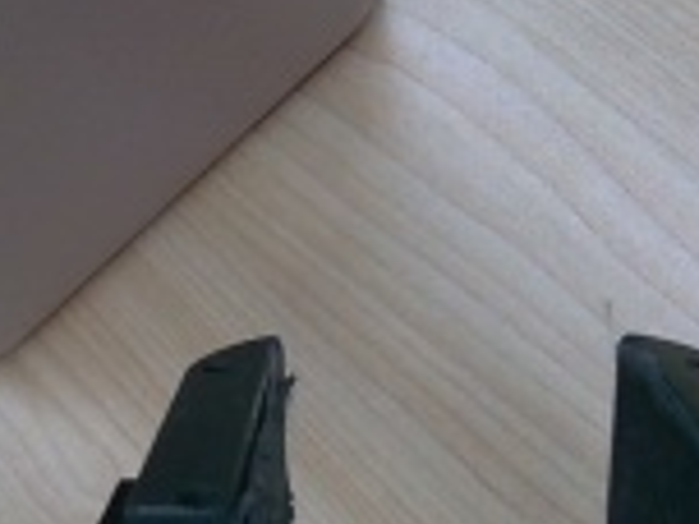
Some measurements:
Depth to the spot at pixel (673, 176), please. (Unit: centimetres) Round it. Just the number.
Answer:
23
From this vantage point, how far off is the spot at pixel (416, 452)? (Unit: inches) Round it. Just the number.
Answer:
9
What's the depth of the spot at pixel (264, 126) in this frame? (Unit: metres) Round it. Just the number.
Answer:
0.25
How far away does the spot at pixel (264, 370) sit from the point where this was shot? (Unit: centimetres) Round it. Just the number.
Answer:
10
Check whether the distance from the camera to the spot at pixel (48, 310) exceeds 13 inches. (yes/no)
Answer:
no
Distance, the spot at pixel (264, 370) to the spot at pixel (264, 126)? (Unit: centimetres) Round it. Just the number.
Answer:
15
